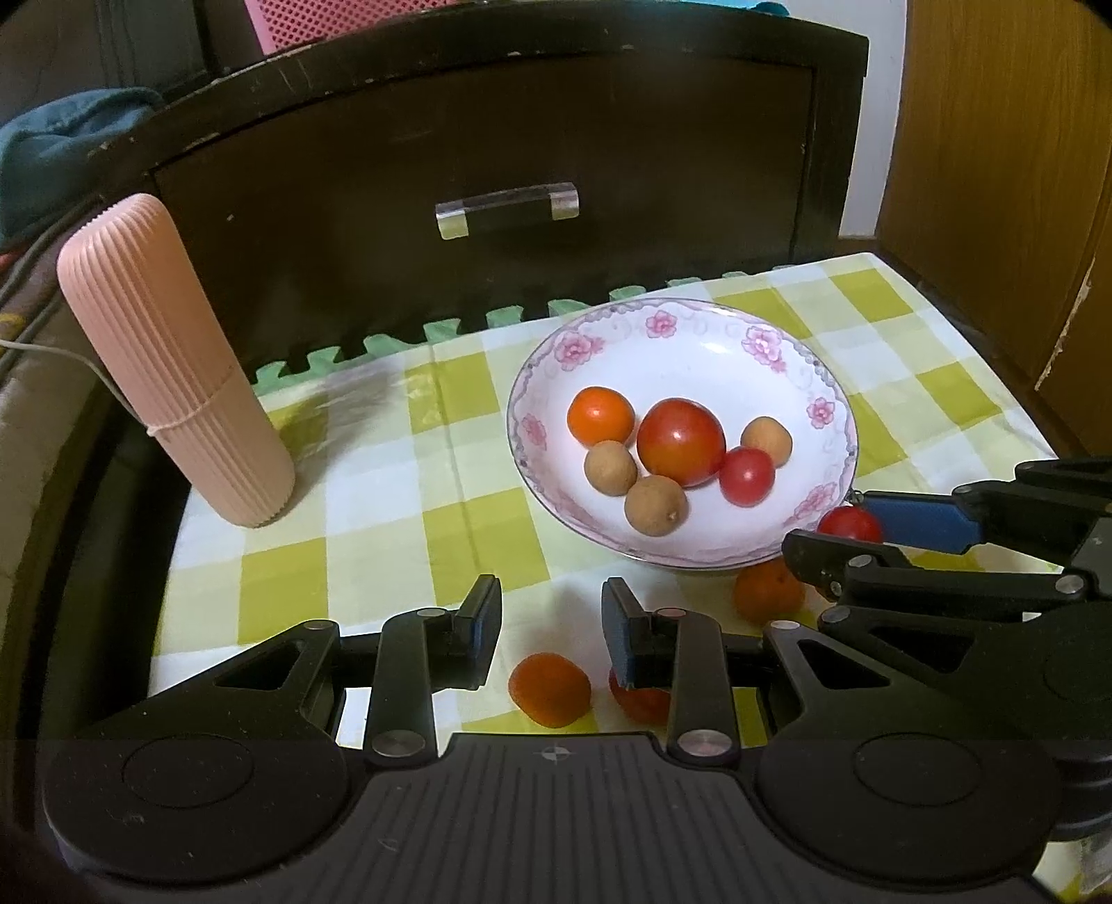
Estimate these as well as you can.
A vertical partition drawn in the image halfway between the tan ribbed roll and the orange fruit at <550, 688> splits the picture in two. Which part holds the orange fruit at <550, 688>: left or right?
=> right
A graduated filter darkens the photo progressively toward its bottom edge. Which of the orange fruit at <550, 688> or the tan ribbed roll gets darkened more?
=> the orange fruit
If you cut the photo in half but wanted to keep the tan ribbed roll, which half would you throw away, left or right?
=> right
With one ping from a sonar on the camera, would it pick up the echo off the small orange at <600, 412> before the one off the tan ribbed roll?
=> no
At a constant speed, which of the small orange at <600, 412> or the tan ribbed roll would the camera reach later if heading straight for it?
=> the small orange
